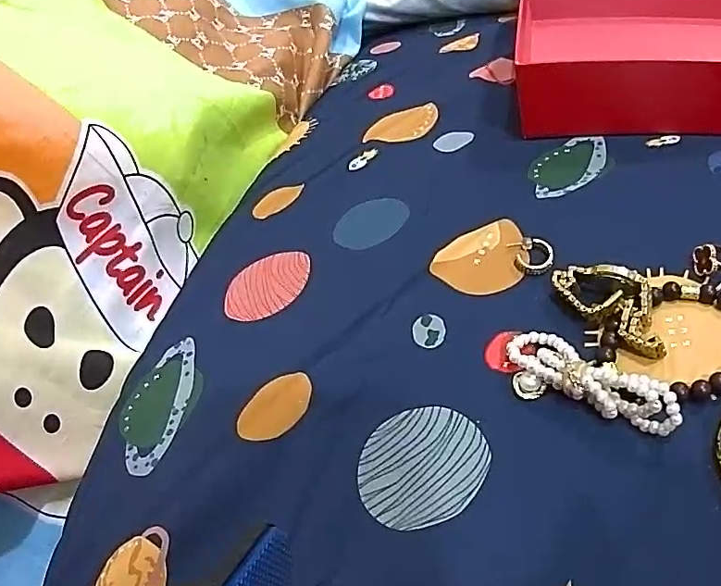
Pixel column 566, row 471 appears at a camera distance of 6.7 inches.
distance from pixel column 469, row 564 to pixel column 566, row 471 is roughly 1.8 inches
Measured from the camera, pixel column 261, row 4 is 19.7 inches away.
